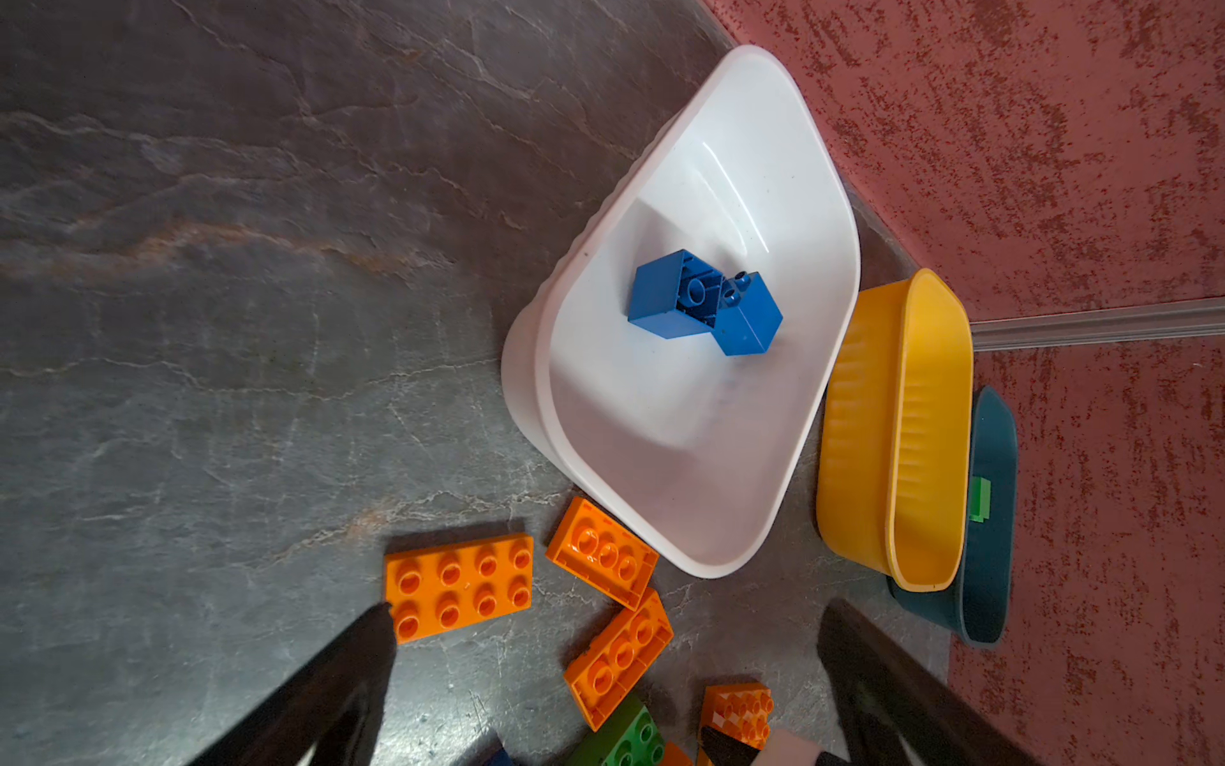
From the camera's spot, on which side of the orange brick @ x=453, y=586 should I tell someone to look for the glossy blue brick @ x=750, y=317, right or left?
right
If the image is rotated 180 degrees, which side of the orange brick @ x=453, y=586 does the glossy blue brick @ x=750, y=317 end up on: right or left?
left
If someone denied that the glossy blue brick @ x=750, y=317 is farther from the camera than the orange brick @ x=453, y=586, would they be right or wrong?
wrong
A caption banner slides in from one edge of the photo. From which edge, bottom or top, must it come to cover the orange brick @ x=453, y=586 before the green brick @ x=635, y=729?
top
